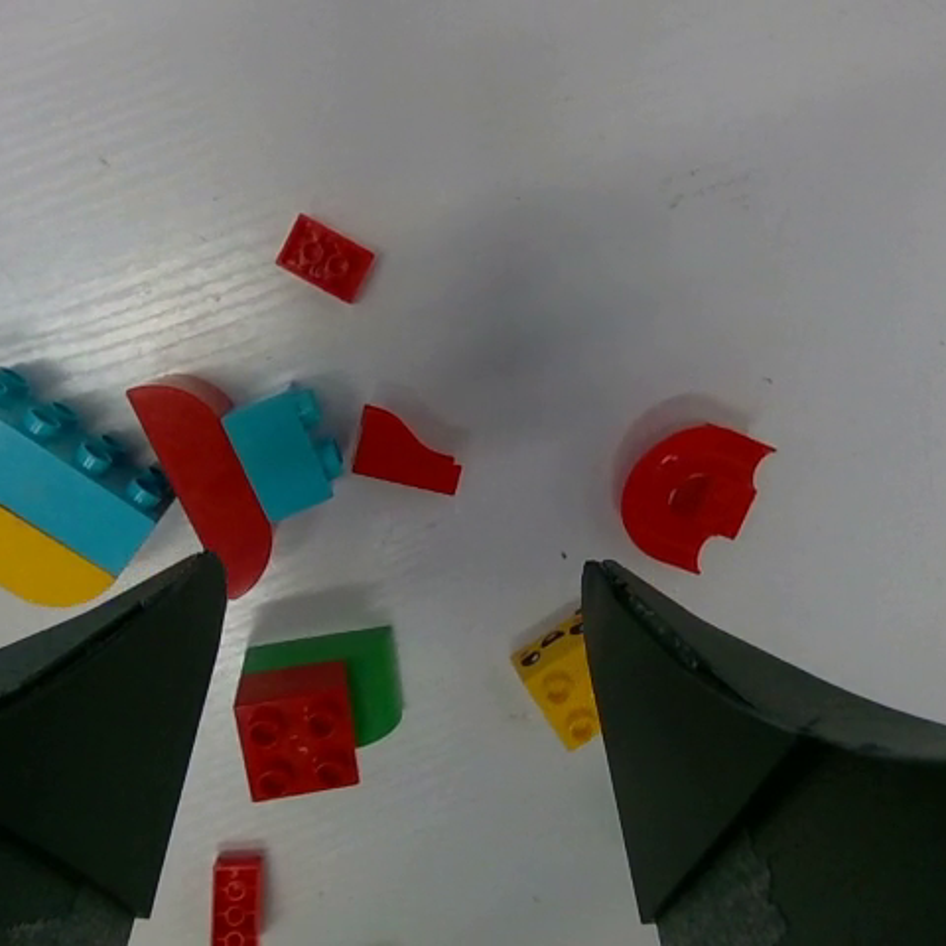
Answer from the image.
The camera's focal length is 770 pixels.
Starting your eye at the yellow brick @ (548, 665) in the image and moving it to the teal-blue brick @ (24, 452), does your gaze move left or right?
left
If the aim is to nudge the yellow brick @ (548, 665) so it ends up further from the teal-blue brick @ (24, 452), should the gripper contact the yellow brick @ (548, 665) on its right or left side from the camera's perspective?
left
